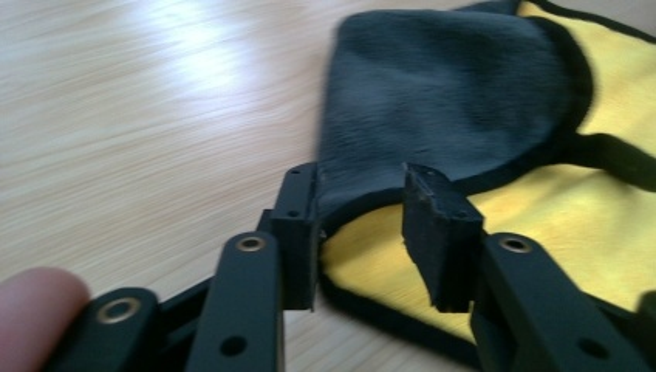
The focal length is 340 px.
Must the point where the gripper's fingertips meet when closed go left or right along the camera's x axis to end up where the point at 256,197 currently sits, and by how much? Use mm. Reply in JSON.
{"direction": "left", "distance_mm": 44}

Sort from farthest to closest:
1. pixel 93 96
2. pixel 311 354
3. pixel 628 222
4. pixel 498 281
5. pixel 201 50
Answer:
pixel 201 50 > pixel 93 96 > pixel 628 222 > pixel 311 354 > pixel 498 281

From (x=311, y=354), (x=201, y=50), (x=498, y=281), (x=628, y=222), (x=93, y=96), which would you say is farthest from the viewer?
(x=201, y=50)

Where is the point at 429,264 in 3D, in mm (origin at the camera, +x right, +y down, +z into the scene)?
(26, 20, 85)

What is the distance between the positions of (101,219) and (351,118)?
5.04 inches

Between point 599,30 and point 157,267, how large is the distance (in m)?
0.347

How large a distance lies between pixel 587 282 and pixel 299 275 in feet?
0.450

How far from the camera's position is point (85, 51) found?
21.5 cm

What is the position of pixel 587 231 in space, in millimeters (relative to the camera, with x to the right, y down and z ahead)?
(124, 22, 159)

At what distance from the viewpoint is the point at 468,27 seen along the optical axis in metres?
0.194

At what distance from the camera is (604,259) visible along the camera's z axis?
15.1 cm

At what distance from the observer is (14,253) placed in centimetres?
13.6

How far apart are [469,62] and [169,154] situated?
0.575 feet

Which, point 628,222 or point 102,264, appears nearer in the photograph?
point 102,264

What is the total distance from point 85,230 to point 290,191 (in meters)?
0.112

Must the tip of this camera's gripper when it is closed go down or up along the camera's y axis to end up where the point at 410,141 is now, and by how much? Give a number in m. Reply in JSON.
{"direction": "up", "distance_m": 0.031}

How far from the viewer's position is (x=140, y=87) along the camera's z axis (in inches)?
7.81

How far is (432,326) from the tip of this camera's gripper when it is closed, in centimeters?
5.7

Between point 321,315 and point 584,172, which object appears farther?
point 584,172

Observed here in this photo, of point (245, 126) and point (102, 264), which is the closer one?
point (102, 264)

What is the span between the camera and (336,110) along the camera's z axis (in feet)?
0.605

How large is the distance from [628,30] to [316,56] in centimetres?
25.0

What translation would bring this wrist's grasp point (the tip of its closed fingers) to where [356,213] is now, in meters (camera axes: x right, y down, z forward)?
(0.002, 0.004, 0.029)

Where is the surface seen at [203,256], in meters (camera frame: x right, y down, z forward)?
(-0.052, 0.029, 0.141)

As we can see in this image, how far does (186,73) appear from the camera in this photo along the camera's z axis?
0.208 meters

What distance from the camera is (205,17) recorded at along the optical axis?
246mm

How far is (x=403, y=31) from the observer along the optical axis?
0.207 m
